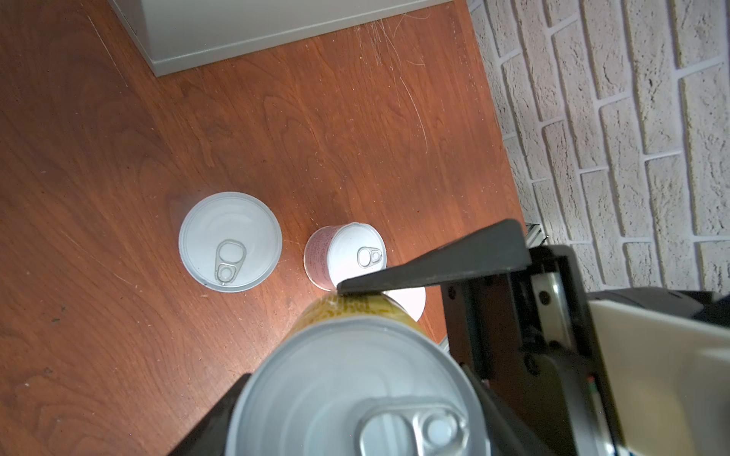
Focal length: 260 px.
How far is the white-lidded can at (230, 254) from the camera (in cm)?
19.5
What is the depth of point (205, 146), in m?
0.25
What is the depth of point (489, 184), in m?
0.53
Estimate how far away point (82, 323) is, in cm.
20.0
